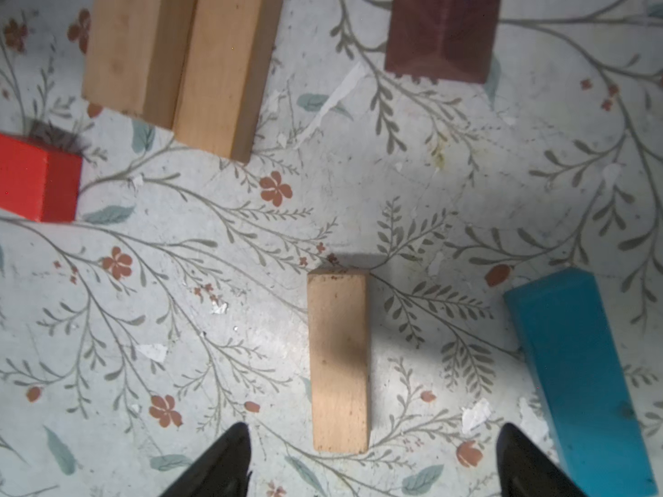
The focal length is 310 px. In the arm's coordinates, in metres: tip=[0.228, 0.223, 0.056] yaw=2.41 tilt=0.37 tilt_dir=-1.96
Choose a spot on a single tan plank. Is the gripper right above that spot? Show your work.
Single tan plank: at (338, 358)
Spot straight below the gripper: (385, 369)
Error right in the picture ≈ -0.019 m
Error up in the picture ≈ 0.010 m
Picture right, in the arm's axes = (cos(yaw), sin(yaw)) = (cos(2.41), sin(2.41)) = (-0.744, 0.668)
Picture up, in the arm's axes = (-sin(yaw), cos(yaw)) = (-0.668, -0.744)
Move = error right × picture right + error up × picture up = -0.019 × (-0.744, 0.668) + 0.010 × (-0.668, -0.744) = (0.007, -0.020) m
Target = tip + move = (0.228, 0.223) + (0.007, -0.020) = (0.235, 0.203) m
Length of the move = √(0.007² + (-0.020)²) = 0.021 m
Lined up (within 0.02 m)? 0.021 ≥ 0.02, so no
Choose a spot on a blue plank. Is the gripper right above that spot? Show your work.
Blue plank: at (576, 381)
Spot straight below the gripper: (385, 369)
Error right in the picture ≈ 0.075 m
Error up in the picture ≈ 0.006 m, after correcting for the viewing angle (in raw pixels, the point is below the landing spot)
Picture right, in the arm's axes = (cos(yaw), sin(yaw)) = (cos(2.41), sin(2.41)) = (-0.744, 0.668)
Picture up, in the arm's axes = (-sin(yaw), cos(yaw)) = (-0.668, -0.744)
Move = error right × picture right + error up × picture up = 0.075 × (-0.744, 0.668) + 0.006 × (-0.668, -0.744) = (-0.060, 0.046) m
Target = tip + move = (0.228, 0.223) + (-0.060, 0.046) = (0.168, 0.269) m
Length of the move = √((-0.060)² + 0.046²) = 0.076 m
Lined up (within 0.02 m)? 0.076 ≥ 0.02, so no
